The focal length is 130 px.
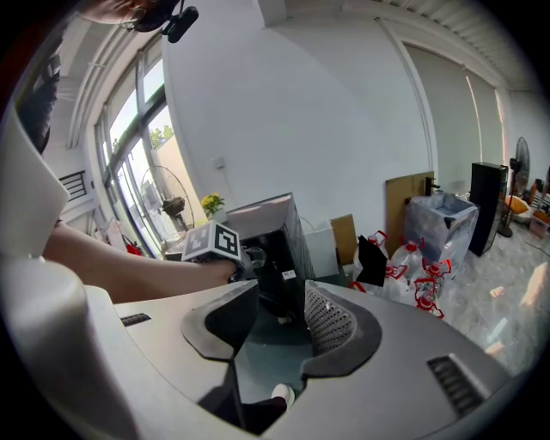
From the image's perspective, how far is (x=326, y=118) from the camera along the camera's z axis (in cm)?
81.1

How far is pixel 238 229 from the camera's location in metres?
0.46

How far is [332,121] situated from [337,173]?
0.41 metres

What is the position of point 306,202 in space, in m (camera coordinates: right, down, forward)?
(0.212, -0.145, 1.088)

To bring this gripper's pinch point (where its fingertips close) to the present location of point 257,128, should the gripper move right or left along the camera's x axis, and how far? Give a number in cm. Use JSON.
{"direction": "left", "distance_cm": 18.4}

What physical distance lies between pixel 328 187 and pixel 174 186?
197.8 centimetres

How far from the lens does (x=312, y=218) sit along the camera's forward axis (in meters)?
1.14

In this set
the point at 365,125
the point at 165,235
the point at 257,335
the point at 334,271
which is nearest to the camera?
the point at 257,335

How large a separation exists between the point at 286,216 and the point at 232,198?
0.88m

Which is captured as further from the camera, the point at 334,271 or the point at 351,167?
the point at 334,271

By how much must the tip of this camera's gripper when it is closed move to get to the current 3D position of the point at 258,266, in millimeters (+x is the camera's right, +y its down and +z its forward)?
(-62, 88, 264)

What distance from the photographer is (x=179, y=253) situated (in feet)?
1.46

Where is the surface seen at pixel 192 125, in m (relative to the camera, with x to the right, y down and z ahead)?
(-0.832, -0.888, 0.920)

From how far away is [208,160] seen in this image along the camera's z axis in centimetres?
104.0

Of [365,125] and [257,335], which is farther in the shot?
[365,125]

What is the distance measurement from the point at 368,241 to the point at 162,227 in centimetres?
291.2

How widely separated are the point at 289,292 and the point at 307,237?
0.61m

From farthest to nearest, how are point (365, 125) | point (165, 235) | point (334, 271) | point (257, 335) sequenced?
point (165, 235)
point (334, 271)
point (365, 125)
point (257, 335)

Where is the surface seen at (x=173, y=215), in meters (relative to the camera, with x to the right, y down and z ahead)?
(-0.993, -0.038, 0.989)

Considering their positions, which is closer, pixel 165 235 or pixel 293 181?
pixel 293 181

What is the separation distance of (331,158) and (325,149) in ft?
0.27

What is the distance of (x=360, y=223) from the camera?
3.604 feet

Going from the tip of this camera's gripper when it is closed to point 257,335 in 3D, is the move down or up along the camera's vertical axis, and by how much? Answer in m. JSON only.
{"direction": "down", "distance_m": 0.640}

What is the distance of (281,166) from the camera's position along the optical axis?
1.00 metres

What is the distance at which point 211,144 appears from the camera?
0.98 metres

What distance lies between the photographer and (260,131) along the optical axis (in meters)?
0.91

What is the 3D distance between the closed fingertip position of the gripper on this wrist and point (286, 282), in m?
0.34
